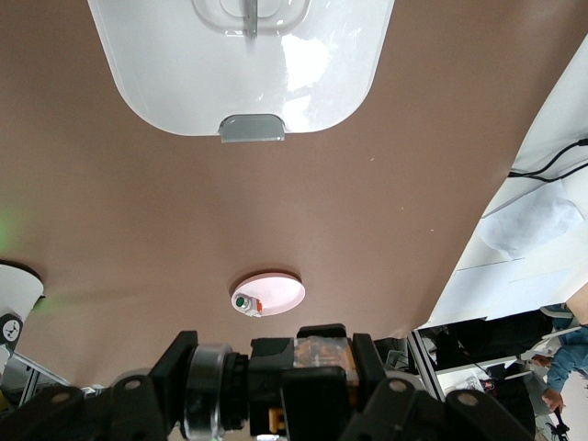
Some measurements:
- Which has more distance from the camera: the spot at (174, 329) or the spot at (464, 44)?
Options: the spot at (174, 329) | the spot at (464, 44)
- the spot at (174, 329)
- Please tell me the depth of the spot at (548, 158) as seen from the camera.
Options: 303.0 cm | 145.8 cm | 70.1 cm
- 70.1 cm
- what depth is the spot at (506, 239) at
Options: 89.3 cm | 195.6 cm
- 89.3 cm
